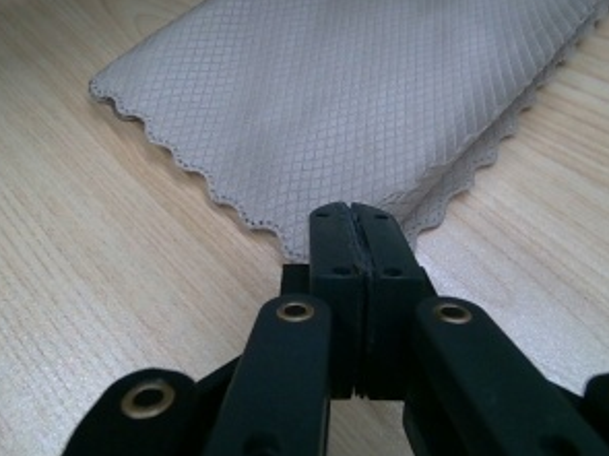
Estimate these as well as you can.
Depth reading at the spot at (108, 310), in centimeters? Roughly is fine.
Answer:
It's about 12 cm away.
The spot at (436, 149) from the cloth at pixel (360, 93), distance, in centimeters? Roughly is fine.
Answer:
~3 cm
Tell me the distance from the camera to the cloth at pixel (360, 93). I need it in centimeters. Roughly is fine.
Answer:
Approximately 15 cm.
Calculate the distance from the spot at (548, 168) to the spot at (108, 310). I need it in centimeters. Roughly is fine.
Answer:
Just about 13 cm.
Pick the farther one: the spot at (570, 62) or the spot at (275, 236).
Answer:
The spot at (570, 62), it's more distant.
